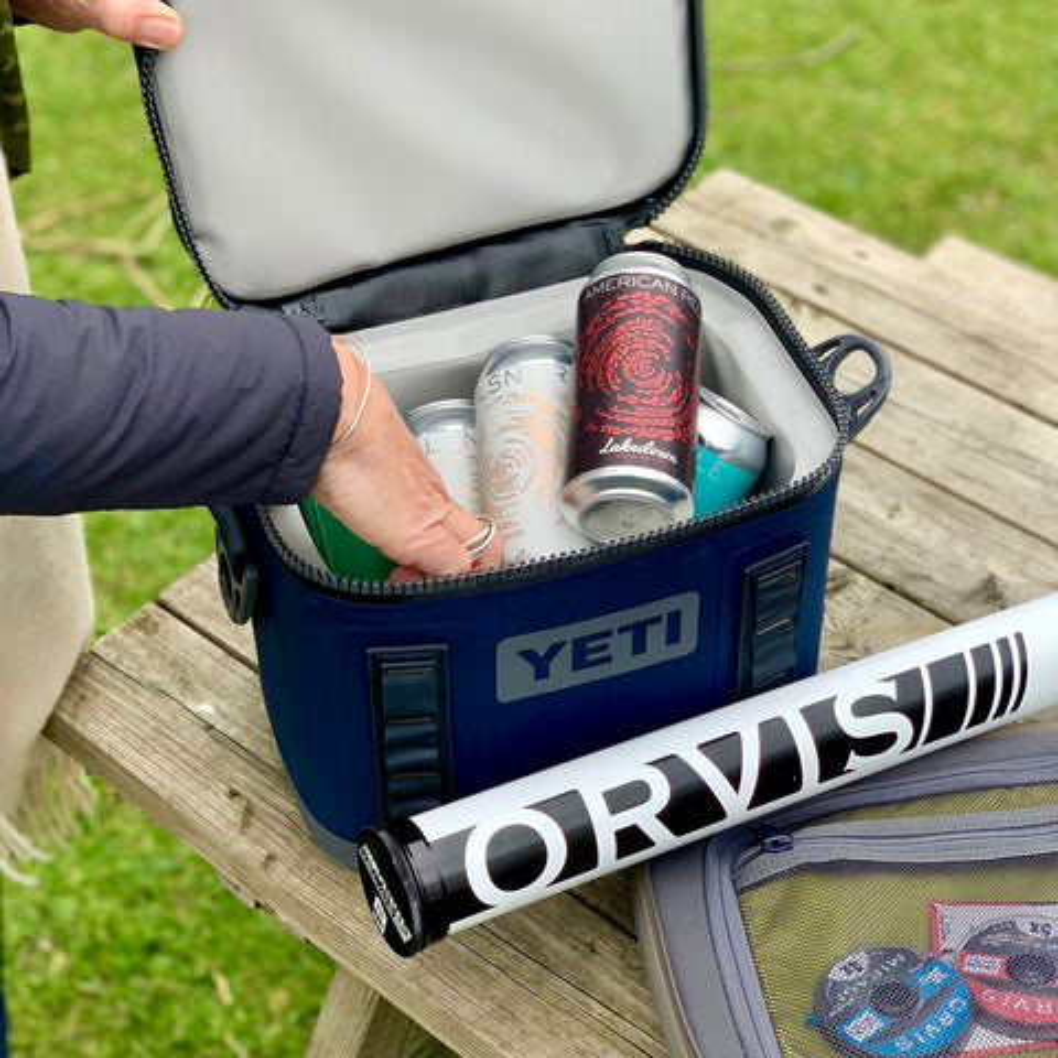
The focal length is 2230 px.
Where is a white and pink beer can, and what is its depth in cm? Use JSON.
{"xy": [527, 444], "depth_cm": 122.1}
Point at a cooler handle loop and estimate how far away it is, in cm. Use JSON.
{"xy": [234, 565], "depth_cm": 119.6}
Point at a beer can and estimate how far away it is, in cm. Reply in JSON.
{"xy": [633, 400], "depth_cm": 117.4}
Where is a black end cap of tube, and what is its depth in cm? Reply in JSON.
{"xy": [402, 887], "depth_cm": 111.0}
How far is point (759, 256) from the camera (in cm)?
169.7
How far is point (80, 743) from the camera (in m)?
1.37
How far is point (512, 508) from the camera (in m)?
1.21
